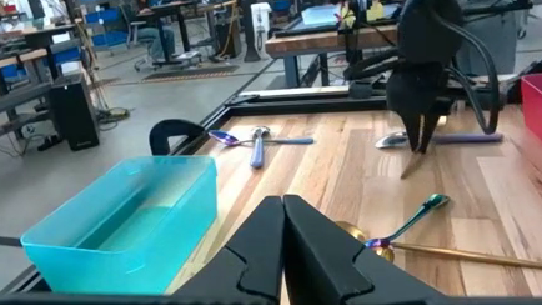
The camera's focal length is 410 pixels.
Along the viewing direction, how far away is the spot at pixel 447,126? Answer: 62.5 cm
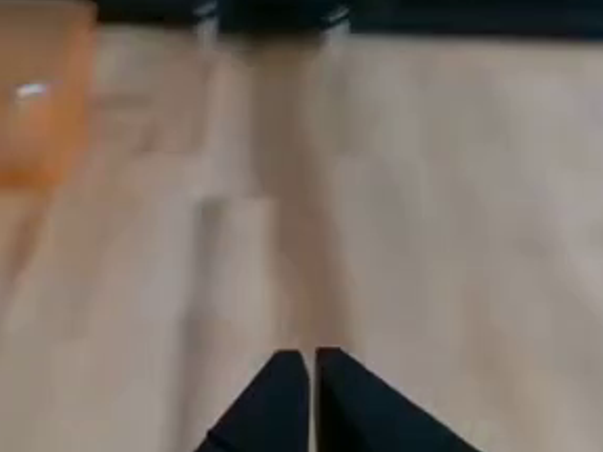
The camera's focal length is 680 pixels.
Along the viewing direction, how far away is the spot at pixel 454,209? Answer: 43.0 cm
